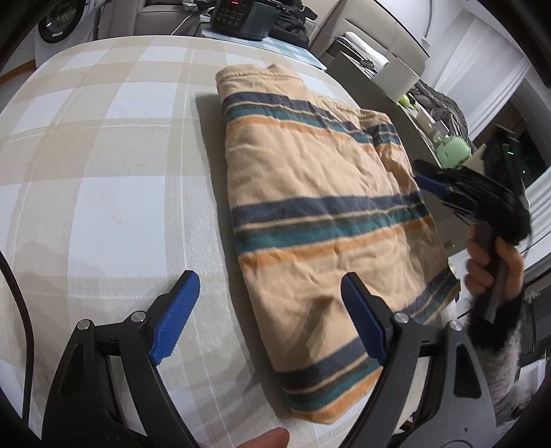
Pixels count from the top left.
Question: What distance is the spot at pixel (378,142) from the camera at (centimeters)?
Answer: 25.5

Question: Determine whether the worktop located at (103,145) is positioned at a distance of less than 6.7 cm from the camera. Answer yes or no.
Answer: no

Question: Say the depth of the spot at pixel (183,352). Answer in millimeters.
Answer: 106

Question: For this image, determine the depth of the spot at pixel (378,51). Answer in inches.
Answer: 78.4

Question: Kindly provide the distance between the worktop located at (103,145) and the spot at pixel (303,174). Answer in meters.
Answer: 0.179

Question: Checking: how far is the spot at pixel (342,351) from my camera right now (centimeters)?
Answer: 10.8

